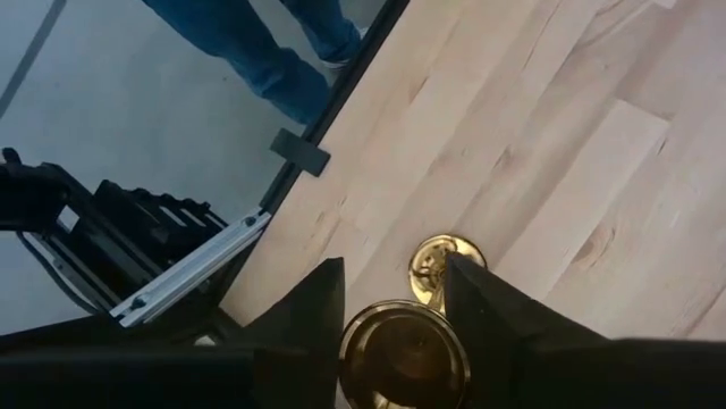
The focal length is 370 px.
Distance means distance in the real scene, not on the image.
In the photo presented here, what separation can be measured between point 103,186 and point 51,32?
1598 millimetres

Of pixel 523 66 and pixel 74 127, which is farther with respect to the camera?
pixel 74 127

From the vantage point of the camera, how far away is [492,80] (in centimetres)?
32.3

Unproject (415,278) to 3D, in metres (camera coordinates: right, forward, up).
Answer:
(0.049, 0.321, -0.063)

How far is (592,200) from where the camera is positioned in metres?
0.29

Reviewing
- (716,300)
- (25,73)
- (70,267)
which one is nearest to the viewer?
(716,300)

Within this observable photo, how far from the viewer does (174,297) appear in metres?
0.31

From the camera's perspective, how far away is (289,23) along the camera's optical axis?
3.868 ft

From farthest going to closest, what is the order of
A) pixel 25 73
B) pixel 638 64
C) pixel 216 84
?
pixel 25 73 → pixel 216 84 → pixel 638 64

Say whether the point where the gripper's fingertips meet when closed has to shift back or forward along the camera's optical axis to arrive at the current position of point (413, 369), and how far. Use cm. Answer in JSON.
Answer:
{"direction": "back", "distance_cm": 2.4}

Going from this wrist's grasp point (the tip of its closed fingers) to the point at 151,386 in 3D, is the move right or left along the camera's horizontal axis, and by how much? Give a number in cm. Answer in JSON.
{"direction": "left", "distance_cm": 3.1}

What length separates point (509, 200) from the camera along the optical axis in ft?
1.02

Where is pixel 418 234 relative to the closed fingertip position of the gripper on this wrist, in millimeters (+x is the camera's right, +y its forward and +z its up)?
(42, 220, -6)

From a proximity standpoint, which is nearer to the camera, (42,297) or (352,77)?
(352,77)

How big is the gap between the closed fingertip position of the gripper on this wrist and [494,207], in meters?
0.23

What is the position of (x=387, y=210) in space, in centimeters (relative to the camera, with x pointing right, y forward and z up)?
(2.5, 33.8, -0.4)

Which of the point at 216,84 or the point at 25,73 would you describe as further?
the point at 25,73

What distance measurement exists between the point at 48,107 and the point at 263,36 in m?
1.25

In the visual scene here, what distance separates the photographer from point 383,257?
335mm

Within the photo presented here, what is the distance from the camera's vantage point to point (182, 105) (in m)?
1.30

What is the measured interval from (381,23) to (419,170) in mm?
148

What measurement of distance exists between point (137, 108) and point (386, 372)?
1562mm

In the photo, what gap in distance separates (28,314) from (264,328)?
6.492 ft

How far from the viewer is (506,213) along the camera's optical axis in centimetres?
31.1

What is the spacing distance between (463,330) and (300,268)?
28.2 centimetres

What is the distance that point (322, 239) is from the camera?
352 millimetres

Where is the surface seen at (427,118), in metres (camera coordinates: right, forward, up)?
(0.062, 0.335, 0.080)
